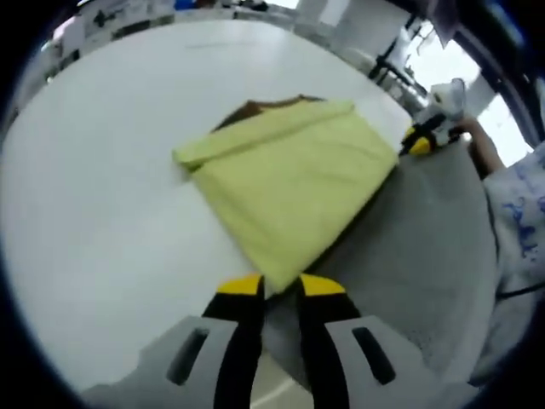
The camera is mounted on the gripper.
The spot at pixel (323, 255) sits 7.1 inches from the camera.
From where the picture was taken, the spot at pixel (170, 165) is about 6.6 inches away.
The spot at pixel (339, 280) lies at a distance from the spot at pixel (323, 255) of about 1.3 inches.
